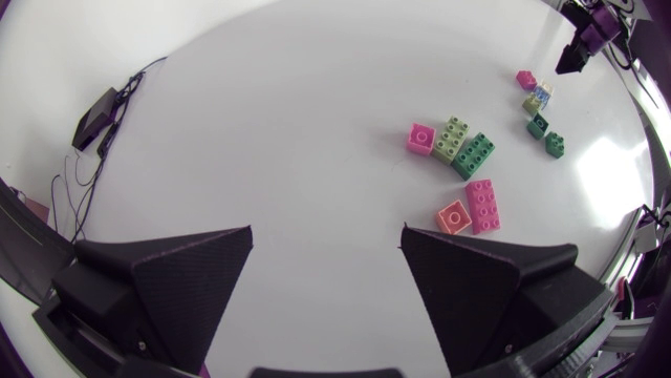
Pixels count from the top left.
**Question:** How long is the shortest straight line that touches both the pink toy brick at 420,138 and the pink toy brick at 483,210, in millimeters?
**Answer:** ~61 mm

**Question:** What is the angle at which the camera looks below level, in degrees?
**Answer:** ~70 deg

